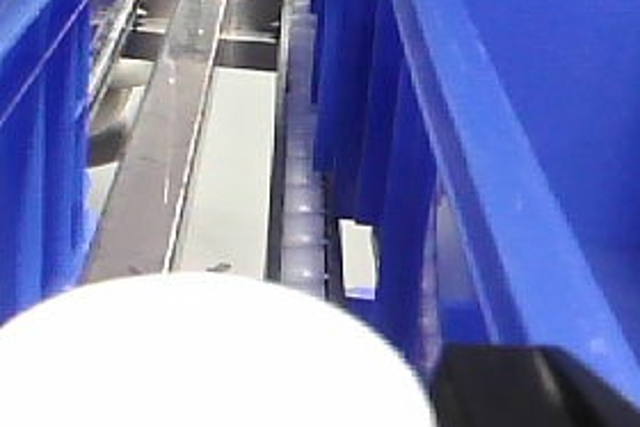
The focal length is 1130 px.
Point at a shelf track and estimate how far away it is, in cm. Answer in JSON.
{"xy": [172, 160], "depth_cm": 60.8}
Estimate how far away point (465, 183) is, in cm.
25.6
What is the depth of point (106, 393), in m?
0.104
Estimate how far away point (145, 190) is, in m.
0.573
